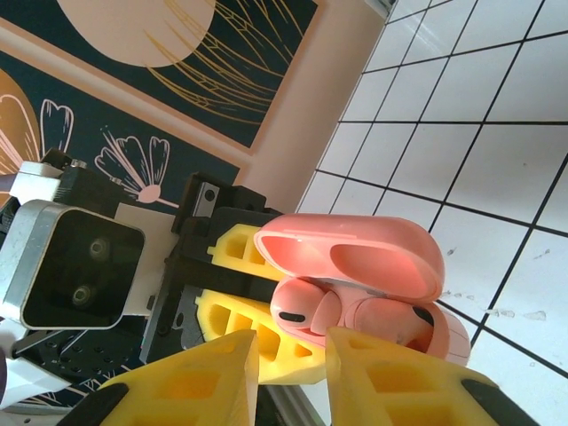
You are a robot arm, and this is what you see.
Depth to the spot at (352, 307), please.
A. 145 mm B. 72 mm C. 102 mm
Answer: C
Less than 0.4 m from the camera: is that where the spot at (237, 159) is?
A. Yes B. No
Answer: B
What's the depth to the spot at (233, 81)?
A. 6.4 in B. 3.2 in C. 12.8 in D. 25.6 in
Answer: D
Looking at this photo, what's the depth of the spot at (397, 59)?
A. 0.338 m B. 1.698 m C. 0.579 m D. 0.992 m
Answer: C
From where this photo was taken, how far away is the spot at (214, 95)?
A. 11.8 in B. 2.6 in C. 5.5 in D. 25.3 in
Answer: D
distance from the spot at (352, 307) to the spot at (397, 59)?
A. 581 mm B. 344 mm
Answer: A
